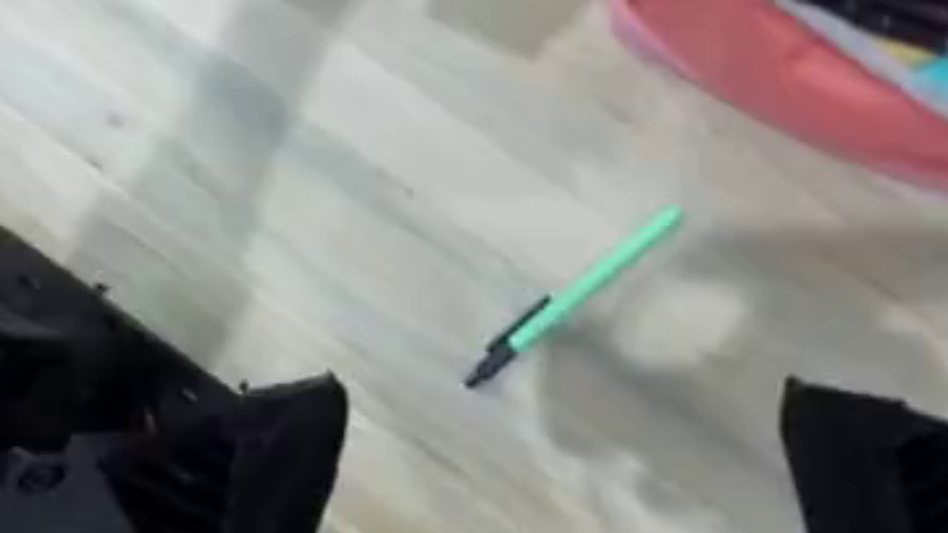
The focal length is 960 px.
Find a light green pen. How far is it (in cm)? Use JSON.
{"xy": [547, 313], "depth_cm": 50.1}
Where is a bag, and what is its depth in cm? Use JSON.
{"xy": [833, 61], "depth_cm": 39.8}
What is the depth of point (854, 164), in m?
0.48
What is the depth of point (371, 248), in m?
0.52
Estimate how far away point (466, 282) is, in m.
0.52
